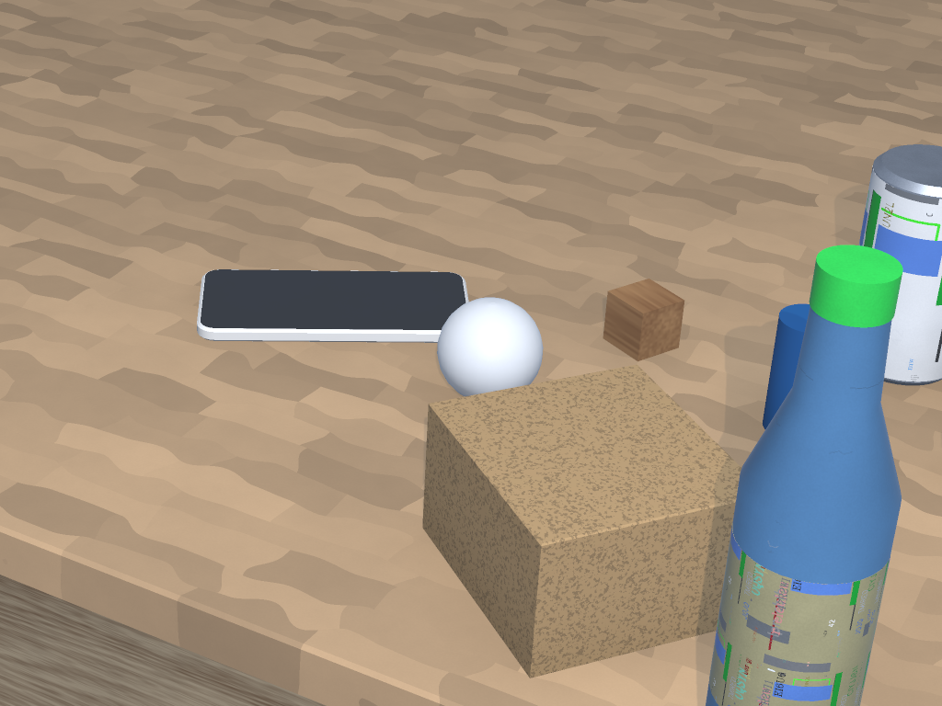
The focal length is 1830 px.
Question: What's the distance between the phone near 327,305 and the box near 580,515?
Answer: 326 millimeters

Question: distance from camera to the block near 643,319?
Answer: 1024 millimeters

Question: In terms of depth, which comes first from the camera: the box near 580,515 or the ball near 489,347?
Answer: The box

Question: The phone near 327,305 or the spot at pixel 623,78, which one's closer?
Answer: The phone near 327,305

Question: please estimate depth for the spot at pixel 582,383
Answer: 871 millimeters

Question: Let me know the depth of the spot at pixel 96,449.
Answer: 930 millimeters

